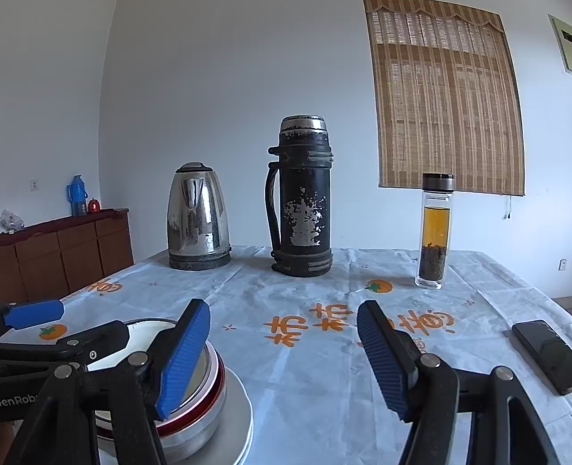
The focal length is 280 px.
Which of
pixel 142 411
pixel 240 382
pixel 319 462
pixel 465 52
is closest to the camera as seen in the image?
pixel 142 411

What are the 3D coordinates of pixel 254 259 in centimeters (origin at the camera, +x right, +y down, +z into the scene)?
(-7.9, 6.8, 69.2)

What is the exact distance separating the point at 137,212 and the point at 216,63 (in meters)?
1.455

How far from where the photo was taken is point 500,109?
1390 millimetres

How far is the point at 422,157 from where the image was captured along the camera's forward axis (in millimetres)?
1650

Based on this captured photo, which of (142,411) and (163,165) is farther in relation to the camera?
(163,165)

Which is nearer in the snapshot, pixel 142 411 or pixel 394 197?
pixel 142 411

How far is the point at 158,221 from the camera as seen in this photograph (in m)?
2.180

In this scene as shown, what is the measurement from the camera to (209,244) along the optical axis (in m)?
0.630

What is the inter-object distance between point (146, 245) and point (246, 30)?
2.009 meters

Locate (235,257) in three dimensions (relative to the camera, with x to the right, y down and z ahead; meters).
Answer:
(-0.131, 0.066, 0.707)

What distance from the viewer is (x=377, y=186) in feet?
5.663

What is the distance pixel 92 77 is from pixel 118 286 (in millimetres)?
2781

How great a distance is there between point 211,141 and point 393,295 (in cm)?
181.7

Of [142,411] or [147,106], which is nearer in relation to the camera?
[142,411]

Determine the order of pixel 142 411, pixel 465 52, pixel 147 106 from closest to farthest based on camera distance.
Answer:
1. pixel 142 411
2. pixel 465 52
3. pixel 147 106

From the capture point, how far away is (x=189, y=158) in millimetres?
1986

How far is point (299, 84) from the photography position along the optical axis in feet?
5.524

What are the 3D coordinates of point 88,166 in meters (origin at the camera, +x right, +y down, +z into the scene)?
(-1.943, -0.647, 2.145)

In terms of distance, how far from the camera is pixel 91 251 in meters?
1.836

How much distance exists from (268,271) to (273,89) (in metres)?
1.558

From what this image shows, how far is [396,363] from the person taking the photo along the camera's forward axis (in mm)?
82

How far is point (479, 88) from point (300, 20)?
1.394 meters
